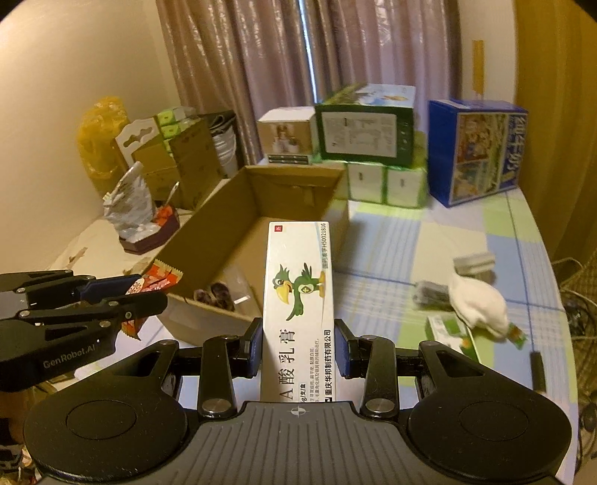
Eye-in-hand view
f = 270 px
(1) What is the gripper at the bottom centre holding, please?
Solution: A tall white box with Chinese writing
(2) Compared with the white ointment box at pixel (300, 295), is the dark packet at pixel (431, 295) closer to the camera? Yes or no?
Solution: no
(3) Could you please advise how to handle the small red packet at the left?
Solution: Grip it gently by an edge so the wrapper doesn't tear.
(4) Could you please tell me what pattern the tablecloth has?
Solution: A plaid or checked pattern
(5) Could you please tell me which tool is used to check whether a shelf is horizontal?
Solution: A spirit level
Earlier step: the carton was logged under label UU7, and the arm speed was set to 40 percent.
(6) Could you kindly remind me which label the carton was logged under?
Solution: UU7
(7) I need the actual distance from the tablecloth at pixel (388, 253) to the cardboard box at pixel (209, 239), not the on-screen one. Tell me briefly.
Solution: Somewhere around 323 millimetres.
